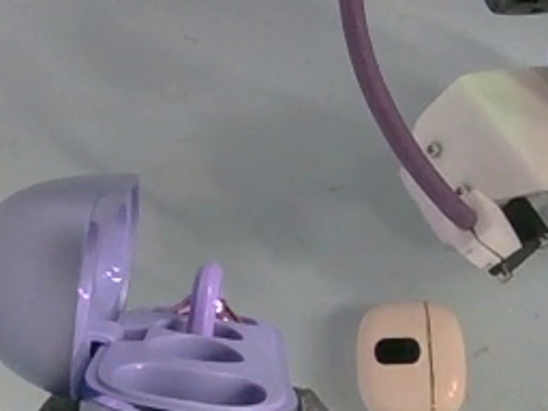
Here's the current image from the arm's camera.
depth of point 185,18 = 53.1 cm
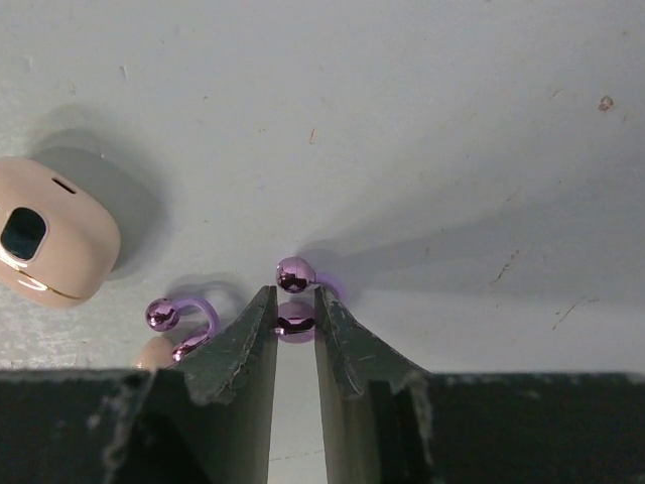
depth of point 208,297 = 16.5 cm
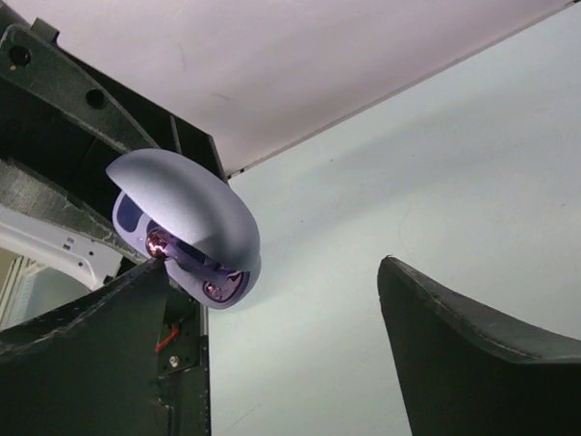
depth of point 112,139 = 17.2 cm
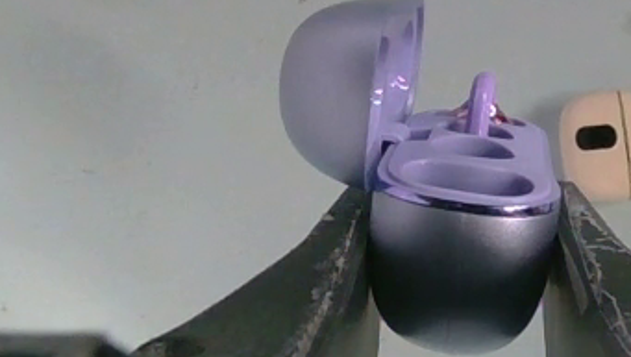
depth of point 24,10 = 50.3 cm
